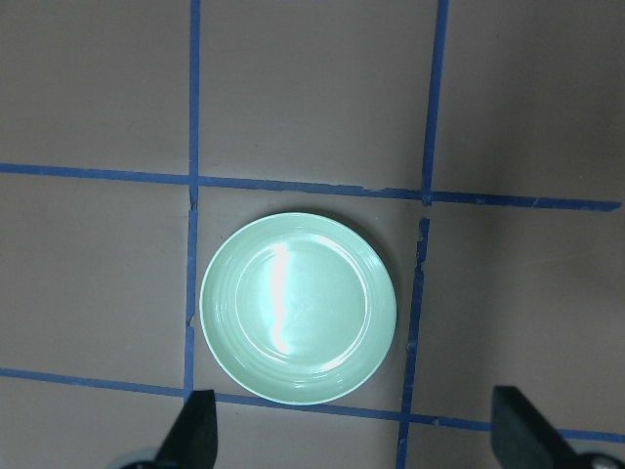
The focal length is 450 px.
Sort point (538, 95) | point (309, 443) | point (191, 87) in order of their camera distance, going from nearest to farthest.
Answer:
point (538, 95)
point (191, 87)
point (309, 443)

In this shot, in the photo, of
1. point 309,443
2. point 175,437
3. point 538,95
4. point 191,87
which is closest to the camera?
point 175,437

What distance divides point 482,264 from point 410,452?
224 mm

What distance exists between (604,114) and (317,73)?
278 mm

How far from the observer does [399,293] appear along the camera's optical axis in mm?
473

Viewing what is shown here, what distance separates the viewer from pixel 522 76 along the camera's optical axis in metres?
0.430

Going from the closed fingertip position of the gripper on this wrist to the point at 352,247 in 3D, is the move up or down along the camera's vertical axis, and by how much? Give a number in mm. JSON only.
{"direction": "up", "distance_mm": 44}

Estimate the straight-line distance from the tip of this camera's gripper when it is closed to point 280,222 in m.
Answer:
0.314

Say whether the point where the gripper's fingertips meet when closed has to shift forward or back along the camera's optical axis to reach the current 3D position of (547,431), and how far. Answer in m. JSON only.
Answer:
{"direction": "back", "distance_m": 0.041}

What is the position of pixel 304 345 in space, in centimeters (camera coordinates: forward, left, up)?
(48.5, 1.4, -12.0)

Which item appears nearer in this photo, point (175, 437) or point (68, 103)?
point (175, 437)

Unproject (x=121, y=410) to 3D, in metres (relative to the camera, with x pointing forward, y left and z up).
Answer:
(0.524, 0.227, -0.206)

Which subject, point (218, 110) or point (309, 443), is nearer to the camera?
point (218, 110)

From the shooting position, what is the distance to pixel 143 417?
1.716 feet

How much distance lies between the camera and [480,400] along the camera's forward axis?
482mm

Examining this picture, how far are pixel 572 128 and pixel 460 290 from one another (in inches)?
7.50

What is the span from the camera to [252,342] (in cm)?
48.9

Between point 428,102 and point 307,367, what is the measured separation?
30.2 cm

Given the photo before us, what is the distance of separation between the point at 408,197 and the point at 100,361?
1.286 feet

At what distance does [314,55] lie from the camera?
446 mm

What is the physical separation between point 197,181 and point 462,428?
0.388 m

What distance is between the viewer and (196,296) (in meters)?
0.495

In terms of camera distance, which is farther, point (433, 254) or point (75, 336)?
point (75, 336)

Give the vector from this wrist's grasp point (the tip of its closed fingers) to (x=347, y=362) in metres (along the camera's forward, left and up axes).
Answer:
(0.319, -0.020, -0.078)

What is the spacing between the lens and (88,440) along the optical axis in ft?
1.754

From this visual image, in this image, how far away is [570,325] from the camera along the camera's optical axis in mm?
461

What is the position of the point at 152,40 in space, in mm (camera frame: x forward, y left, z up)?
(458, 167, 196)
